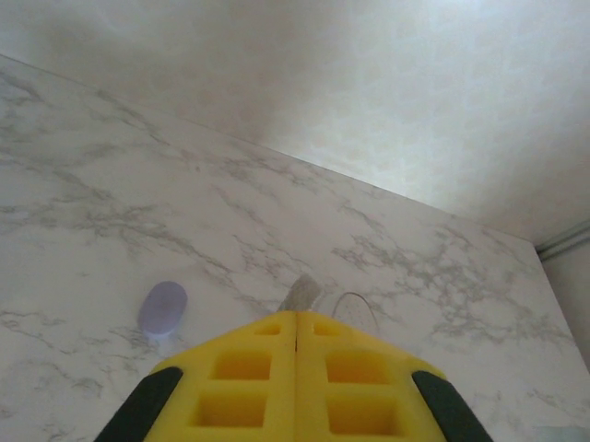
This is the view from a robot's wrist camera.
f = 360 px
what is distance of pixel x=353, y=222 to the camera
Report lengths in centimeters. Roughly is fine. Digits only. 60
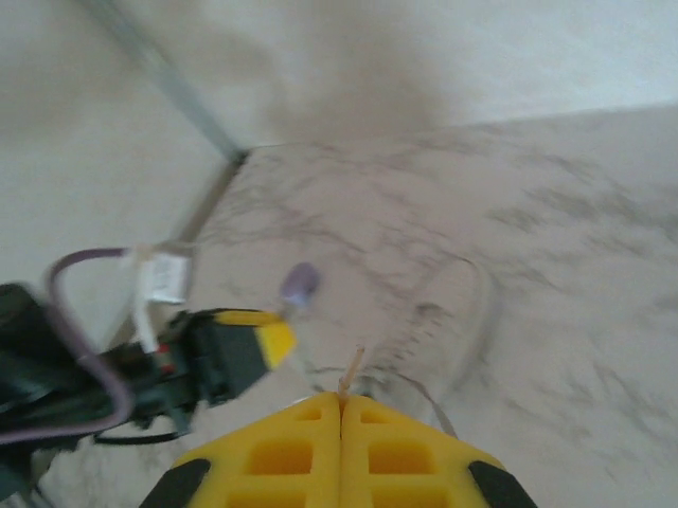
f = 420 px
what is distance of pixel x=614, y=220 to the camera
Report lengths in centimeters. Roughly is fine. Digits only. 43
